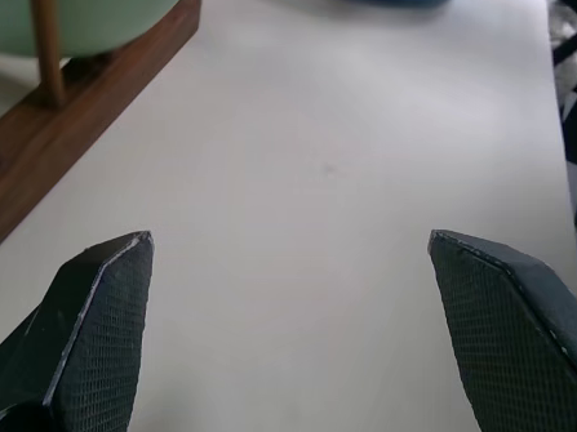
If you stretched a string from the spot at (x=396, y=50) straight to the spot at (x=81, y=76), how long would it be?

About 19.7 cm.

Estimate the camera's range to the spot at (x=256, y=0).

About 31.8 cm.

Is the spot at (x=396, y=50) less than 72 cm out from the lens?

Yes.

